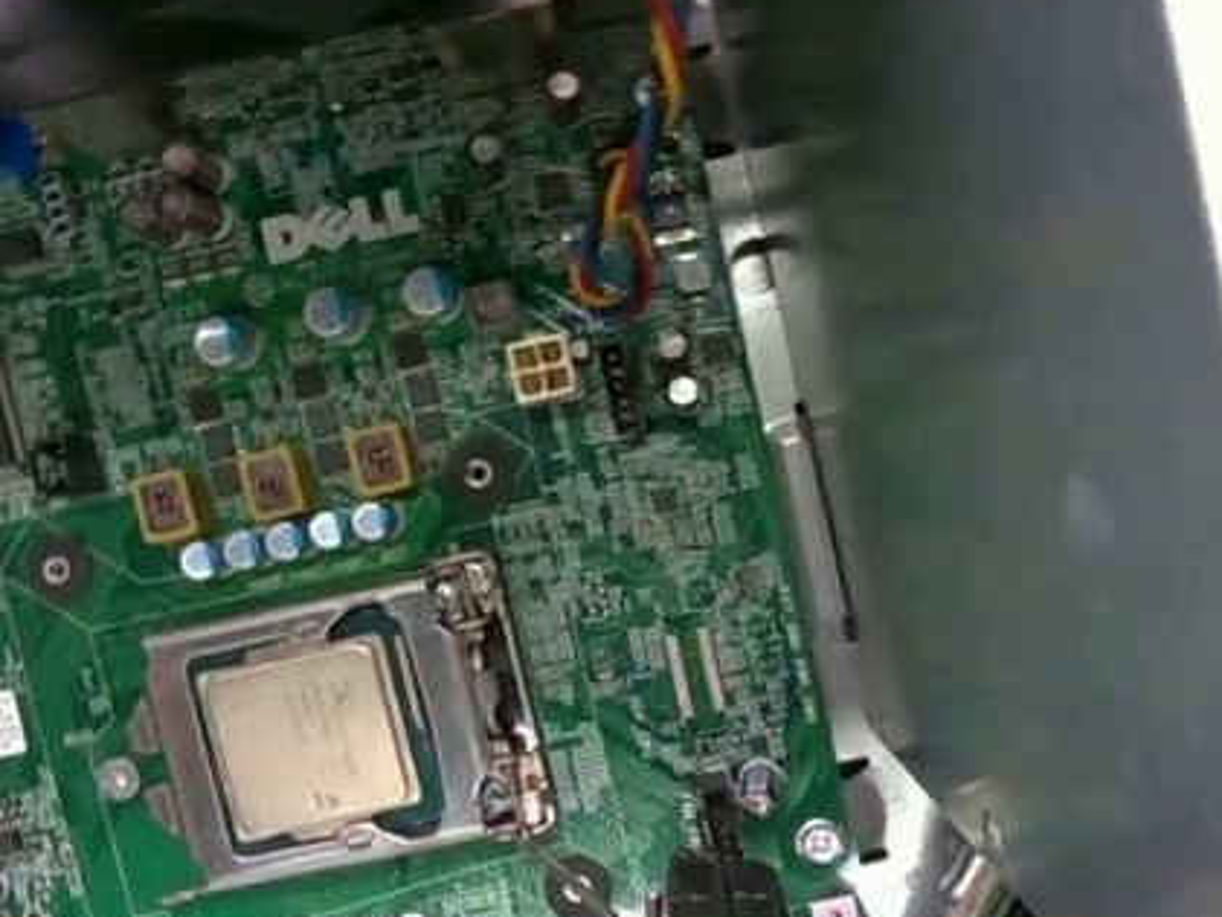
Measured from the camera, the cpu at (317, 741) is 20cm away.
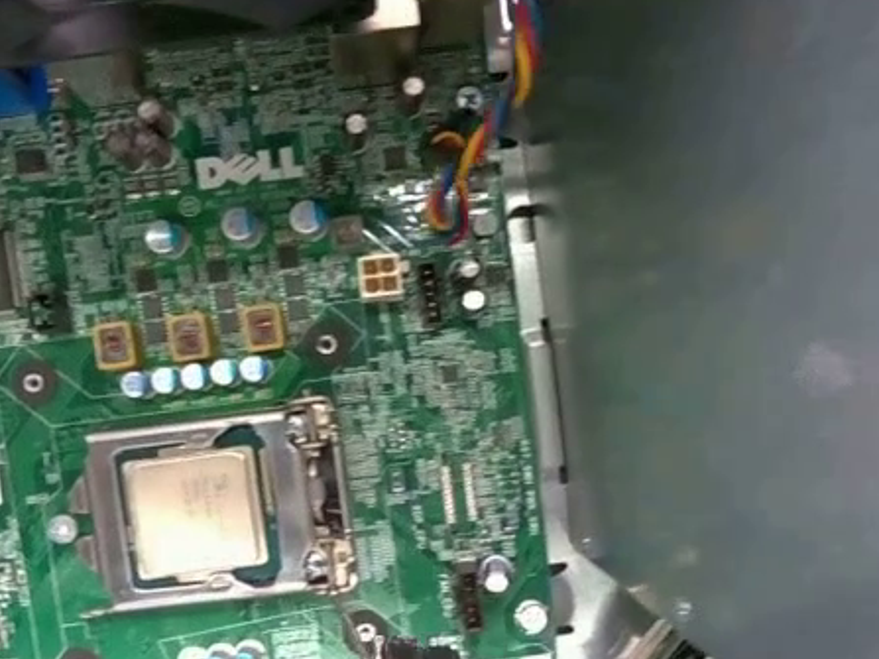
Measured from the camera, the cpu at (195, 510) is 20cm away.
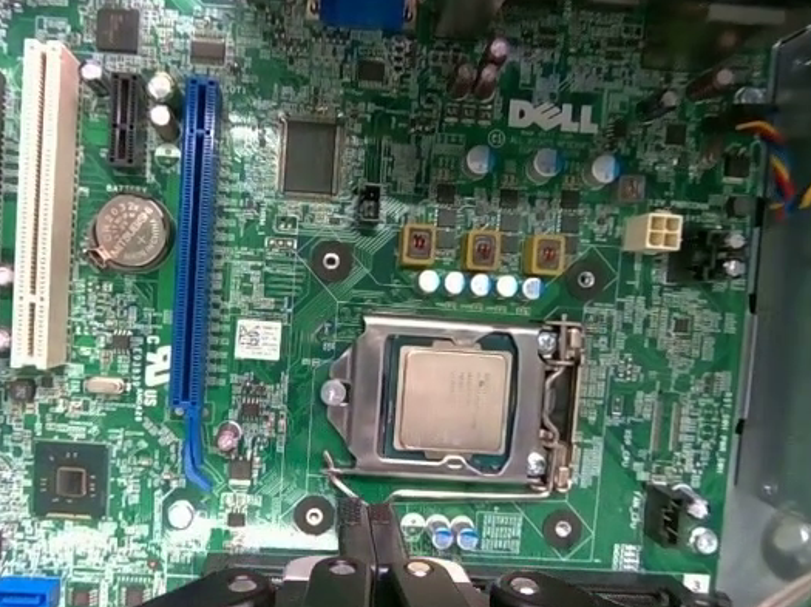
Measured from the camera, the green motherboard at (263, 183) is 18cm away.
